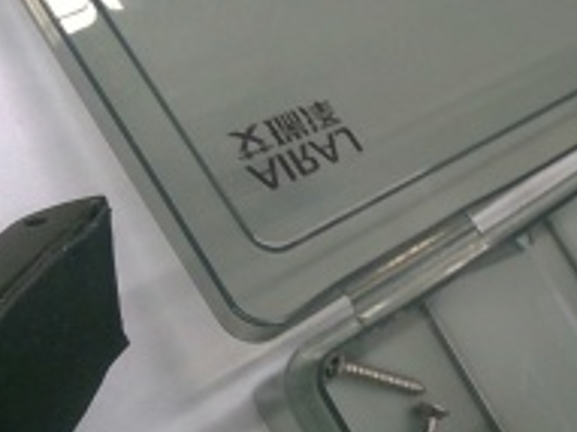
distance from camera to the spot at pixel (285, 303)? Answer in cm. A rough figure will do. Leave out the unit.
12
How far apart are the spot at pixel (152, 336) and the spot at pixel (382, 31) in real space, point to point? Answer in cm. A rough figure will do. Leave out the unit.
10
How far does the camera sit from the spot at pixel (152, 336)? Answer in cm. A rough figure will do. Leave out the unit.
13
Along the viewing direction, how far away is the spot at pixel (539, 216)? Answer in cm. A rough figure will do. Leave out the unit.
13
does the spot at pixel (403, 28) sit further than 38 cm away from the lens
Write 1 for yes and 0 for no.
0
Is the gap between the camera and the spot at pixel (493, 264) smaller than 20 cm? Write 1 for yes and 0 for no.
1
